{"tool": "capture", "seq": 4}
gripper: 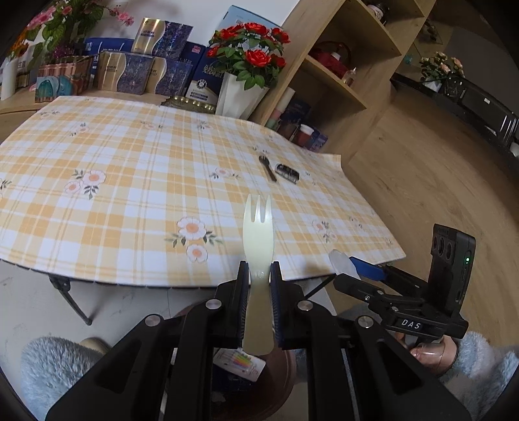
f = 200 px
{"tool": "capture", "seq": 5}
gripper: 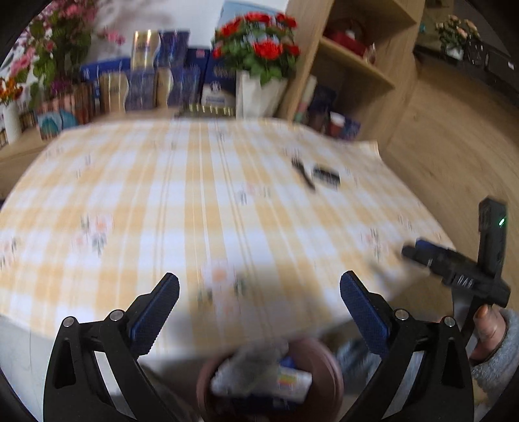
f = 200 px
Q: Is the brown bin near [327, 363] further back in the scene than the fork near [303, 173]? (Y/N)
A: N
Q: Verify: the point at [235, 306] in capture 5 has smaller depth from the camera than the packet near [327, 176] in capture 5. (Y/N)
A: Y
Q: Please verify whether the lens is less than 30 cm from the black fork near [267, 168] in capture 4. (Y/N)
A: N
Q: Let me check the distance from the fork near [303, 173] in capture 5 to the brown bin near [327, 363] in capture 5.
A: I get 39.5 cm.
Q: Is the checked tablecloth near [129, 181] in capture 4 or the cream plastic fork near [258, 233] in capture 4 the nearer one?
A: The cream plastic fork is closest.
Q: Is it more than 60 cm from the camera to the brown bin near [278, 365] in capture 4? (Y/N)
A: N
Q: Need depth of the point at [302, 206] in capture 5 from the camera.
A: Its depth is about 33.4 cm.
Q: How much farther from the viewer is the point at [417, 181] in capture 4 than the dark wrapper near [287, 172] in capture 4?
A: Estimated 14.3 cm.
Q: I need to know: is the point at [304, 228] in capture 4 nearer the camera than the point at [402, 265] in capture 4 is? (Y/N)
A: Y
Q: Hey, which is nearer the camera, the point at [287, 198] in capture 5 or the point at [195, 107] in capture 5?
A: That would be the point at [287, 198] in capture 5.
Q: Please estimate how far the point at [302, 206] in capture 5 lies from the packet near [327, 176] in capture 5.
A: Straight line: 12.5 cm.
